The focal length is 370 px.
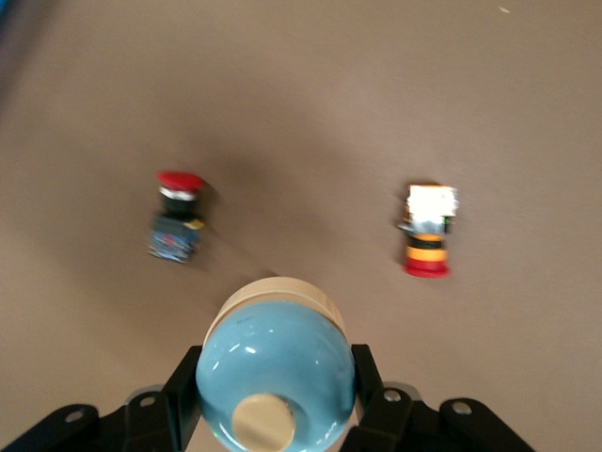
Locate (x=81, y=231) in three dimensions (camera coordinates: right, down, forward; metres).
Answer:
(-0.225, 0.004, 0.366)

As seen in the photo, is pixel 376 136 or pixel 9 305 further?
pixel 9 305

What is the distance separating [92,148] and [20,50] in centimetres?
10.7

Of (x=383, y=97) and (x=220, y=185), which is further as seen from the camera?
(x=220, y=185)

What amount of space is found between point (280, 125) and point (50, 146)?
22.9 centimetres

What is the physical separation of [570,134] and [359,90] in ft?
0.57

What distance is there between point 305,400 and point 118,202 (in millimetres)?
309

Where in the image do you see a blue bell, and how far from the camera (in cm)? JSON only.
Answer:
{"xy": [276, 376], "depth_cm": 11.8}

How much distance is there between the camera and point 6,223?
1.233 ft

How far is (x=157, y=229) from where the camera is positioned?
32.3 cm

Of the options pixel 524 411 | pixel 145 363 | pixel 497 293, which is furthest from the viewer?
pixel 145 363

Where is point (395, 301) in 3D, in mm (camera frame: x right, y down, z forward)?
(86, 69, 340)

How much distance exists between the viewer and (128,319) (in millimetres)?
382

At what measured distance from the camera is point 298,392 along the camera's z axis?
117mm

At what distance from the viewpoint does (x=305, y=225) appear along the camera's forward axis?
13.18 inches

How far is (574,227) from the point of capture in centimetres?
30.5

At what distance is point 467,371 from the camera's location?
13.59 inches

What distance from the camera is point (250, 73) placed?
0.31m
